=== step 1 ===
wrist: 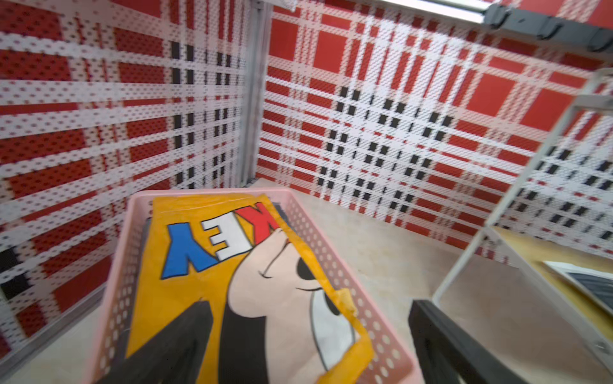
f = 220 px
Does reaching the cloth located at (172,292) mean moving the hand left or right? Compared with the jaws, the cloth located at (172,292) is off to the left.
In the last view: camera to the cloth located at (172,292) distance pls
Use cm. From the lens, the cloth located at (172,292) is about 20.6 centimeters away.
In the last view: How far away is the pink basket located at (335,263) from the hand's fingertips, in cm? The separation between the fingertips and the pink basket located at (335,263) measures 22.2 centimeters.
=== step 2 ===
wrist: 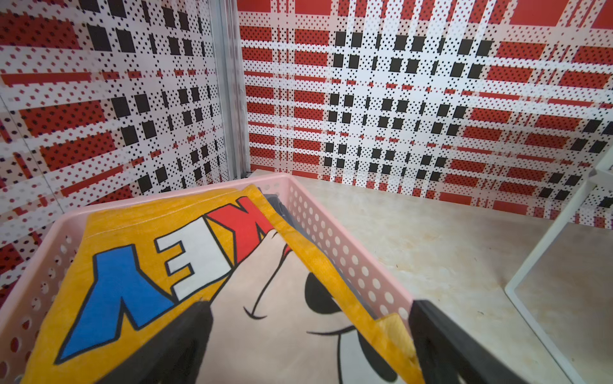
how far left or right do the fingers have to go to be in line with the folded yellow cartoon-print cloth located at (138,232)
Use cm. Laterally, the folded yellow cartoon-print cloth located at (138,232) lies away from the gripper tips by 15.5 centimeters to the left.
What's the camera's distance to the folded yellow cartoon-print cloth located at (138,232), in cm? The folded yellow cartoon-print cloth located at (138,232) has a depth from the camera of 19.5 centimeters.
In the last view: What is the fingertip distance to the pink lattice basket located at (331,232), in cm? Distance from the fingertips to the pink lattice basket located at (331,232): 15.1 centimeters.
